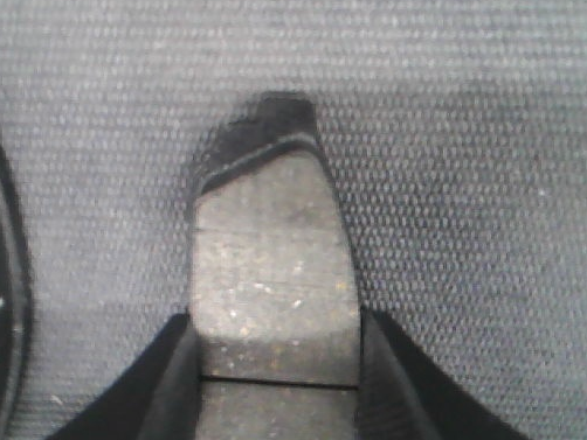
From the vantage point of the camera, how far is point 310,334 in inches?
4.75

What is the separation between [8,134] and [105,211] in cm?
2.6

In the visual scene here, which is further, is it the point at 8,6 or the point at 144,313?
the point at 144,313

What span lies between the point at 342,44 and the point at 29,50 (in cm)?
6.3

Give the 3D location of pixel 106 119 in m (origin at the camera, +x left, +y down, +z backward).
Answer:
(0.039, -0.021, -0.120)

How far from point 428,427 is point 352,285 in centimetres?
4.0

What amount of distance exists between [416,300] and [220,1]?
0.08m

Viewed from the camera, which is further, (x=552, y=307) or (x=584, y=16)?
(x=552, y=307)

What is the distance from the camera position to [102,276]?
13.3 cm

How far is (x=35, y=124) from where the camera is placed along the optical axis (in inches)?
4.78

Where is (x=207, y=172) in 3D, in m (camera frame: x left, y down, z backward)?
(0.017, -0.010, -0.115)

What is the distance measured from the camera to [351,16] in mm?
112

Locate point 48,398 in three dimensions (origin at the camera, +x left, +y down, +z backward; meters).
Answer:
(0.061, 0.045, -0.145)

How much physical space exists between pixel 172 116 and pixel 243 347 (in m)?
0.05

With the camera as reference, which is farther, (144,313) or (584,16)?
(144,313)

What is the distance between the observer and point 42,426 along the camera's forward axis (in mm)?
147

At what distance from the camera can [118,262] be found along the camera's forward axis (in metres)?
0.13

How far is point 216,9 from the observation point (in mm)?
112

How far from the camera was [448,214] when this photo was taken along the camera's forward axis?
125mm

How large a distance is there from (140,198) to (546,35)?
8.9cm

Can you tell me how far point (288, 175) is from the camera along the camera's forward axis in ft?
0.36
